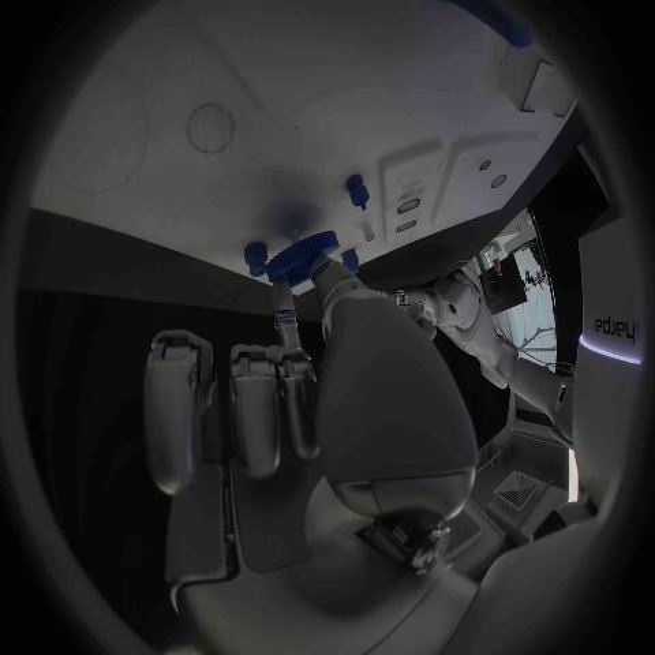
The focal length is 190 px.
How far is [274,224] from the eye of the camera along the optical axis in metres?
0.139

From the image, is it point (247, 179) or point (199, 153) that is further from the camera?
point (247, 179)

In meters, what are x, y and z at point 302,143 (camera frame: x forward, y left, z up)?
(0.084, 0.012, 0.084)

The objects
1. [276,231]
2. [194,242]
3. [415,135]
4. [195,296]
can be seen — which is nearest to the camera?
[415,135]

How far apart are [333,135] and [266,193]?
5.3 cm

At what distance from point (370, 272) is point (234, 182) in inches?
10.93

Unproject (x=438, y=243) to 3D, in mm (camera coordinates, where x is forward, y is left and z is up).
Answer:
(287, -214, 125)

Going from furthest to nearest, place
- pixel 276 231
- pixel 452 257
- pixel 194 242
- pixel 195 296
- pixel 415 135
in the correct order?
1. pixel 452 257
2. pixel 195 296
3. pixel 276 231
4. pixel 194 242
5. pixel 415 135

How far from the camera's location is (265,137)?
7.3cm

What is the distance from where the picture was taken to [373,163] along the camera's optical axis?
0.109 metres

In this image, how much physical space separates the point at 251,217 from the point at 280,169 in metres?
0.040

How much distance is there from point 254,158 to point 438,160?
0.134 meters

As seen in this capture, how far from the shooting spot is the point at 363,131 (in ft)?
0.276

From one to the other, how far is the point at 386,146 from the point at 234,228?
121 mm

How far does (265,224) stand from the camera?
0.444ft

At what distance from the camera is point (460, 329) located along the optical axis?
13.49 inches

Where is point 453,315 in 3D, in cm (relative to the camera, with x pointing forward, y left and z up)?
(30.1, -25.2, 1.8)

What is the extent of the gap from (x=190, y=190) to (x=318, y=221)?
10.7cm

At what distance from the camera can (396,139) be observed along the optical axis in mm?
92

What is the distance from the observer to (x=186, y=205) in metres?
0.086

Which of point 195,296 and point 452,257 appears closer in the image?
point 195,296

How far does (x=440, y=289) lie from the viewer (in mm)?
326

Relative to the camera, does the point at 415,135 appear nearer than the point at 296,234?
Yes
